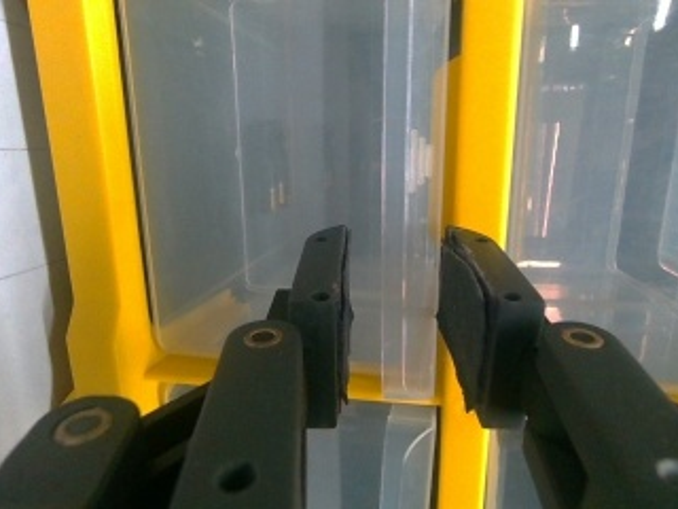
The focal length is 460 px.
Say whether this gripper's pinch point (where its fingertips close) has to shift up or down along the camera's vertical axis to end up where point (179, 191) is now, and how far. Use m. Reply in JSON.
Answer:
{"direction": "up", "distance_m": 0.023}

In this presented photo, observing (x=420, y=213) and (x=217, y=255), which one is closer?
(x=420, y=213)

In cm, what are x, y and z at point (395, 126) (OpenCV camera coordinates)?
(1.2, -2.7, 9.7)

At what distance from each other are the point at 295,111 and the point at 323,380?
0.07 meters

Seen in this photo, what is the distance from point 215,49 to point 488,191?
74 mm

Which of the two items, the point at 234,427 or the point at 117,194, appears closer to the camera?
the point at 234,427

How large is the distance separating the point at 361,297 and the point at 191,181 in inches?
2.12

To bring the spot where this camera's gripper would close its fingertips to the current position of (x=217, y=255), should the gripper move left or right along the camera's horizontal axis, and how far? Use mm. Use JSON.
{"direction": "left", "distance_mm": 47}

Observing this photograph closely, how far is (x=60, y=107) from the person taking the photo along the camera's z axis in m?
0.11

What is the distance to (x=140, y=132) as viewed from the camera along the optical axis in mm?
120

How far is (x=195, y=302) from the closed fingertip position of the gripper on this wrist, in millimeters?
57

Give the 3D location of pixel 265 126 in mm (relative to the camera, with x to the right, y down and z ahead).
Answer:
(-18, -32, 116)

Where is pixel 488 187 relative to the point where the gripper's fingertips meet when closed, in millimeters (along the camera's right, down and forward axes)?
(19, -21, -11)

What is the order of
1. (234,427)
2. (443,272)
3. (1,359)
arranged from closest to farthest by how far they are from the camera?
(234,427), (443,272), (1,359)

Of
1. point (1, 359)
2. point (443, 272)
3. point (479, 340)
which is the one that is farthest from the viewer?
point (1, 359)

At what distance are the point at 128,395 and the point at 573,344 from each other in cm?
11.3

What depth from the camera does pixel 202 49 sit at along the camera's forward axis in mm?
114

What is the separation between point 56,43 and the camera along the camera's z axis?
0.357 feet

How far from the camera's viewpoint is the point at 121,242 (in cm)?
12.1

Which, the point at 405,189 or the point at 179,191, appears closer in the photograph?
the point at 405,189

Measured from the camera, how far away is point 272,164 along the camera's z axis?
0.388 ft

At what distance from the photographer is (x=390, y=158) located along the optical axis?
0.10 m

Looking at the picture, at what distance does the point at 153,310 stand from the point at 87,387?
26 mm

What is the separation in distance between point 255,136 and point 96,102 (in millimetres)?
37

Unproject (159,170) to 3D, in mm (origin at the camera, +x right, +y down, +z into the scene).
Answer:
(-46, -22, 121)

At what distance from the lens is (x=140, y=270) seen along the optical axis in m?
0.13

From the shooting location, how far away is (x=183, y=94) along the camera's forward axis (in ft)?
0.38
